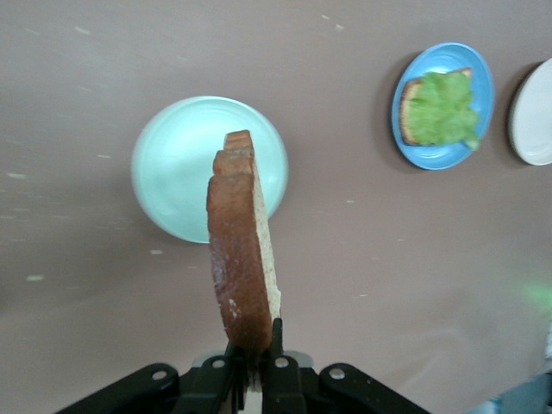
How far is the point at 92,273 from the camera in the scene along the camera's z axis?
0.464 m

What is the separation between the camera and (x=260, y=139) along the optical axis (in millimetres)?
476

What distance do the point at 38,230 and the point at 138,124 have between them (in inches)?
7.41

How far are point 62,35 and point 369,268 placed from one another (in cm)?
56.8

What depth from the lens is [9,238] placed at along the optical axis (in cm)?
42.0

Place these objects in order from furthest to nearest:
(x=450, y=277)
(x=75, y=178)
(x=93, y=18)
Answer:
(x=450, y=277) > (x=75, y=178) > (x=93, y=18)

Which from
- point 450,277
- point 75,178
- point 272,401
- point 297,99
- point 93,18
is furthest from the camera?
point 450,277

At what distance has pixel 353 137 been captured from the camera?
0.531m

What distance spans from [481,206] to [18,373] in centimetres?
83.0

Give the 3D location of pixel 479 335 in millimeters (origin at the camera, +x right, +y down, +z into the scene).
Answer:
(471, 291, 775)

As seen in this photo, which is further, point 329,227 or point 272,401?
point 329,227

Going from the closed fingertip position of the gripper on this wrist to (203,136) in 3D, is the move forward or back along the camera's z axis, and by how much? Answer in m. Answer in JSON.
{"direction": "forward", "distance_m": 0.289}

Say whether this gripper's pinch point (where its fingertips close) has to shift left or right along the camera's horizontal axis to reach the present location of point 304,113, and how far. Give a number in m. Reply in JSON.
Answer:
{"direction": "right", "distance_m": 0.049}

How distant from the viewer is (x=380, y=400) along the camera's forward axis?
0.095 meters

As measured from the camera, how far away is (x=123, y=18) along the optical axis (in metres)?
0.393

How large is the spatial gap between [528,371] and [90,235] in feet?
3.577

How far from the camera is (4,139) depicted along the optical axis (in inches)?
15.34

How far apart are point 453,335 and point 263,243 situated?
30.05 inches

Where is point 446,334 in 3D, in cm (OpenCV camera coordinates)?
(37.2, 27.5, 73.7)

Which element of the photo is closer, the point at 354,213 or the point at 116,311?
the point at 116,311

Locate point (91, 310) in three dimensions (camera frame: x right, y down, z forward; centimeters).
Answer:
(-26.9, 14.3, 47.8)

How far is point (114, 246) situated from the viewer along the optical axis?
1.519 ft

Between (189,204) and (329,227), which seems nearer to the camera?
(189,204)

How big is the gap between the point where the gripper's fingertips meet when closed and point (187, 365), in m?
0.458

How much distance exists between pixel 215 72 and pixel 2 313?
42.8cm

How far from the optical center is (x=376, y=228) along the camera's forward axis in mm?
595

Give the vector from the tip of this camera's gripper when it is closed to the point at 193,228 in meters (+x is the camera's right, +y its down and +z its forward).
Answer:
(-0.112, -0.037, 0.315)
